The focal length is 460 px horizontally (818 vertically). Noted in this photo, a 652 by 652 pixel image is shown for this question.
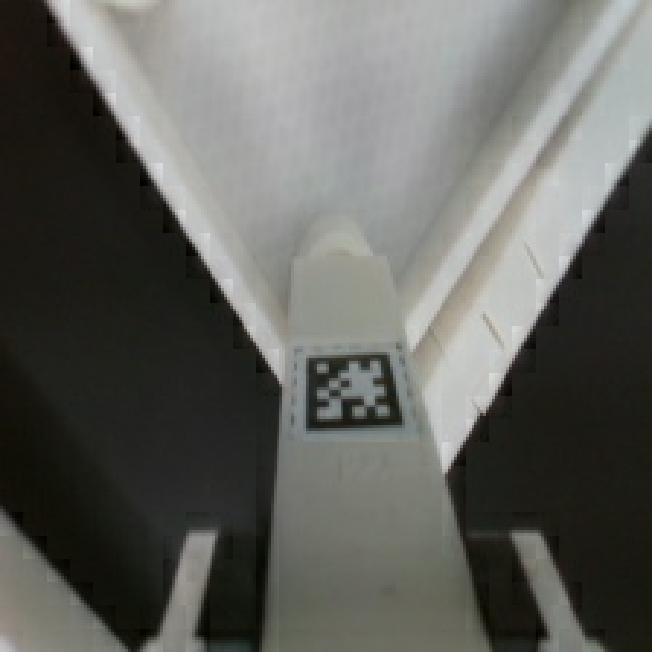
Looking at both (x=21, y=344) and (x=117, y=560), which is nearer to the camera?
(x=21, y=344)

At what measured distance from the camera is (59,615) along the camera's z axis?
0.616 ft

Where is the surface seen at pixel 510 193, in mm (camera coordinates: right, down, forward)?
(64, -25, 164)

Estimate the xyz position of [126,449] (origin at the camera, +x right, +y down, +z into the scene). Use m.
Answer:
(-0.087, 0.031, 0.196)

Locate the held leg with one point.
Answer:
[356, 438]

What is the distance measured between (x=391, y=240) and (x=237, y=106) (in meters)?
0.068

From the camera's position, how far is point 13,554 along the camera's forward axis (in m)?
0.182

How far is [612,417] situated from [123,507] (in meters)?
0.224

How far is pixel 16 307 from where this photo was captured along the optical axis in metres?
0.181

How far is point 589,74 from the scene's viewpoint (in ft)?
0.526

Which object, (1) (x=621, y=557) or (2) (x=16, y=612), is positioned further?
(1) (x=621, y=557)

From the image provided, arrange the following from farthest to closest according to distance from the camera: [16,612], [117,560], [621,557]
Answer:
[621,557], [117,560], [16,612]

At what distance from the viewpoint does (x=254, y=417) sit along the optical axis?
20.0cm

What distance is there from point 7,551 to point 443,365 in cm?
17.5

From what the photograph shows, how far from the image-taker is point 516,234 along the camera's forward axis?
16.7 centimetres

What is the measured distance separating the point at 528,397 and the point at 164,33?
176 mm

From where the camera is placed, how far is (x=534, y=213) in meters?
0.166

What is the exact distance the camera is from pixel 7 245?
17.7cm
